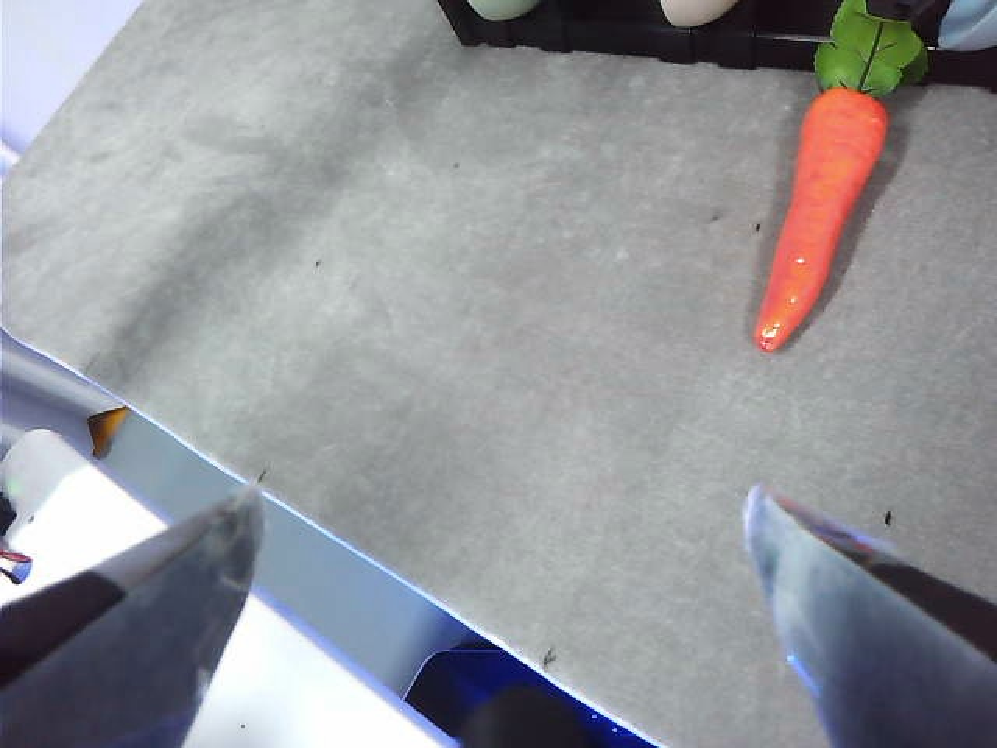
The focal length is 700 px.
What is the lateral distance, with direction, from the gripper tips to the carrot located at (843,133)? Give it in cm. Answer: Right 16 centimeters.
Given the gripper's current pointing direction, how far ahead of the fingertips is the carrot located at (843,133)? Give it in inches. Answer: 10 inches.
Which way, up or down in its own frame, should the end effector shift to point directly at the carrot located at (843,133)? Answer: Up.
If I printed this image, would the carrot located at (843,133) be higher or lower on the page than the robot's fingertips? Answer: Higher.
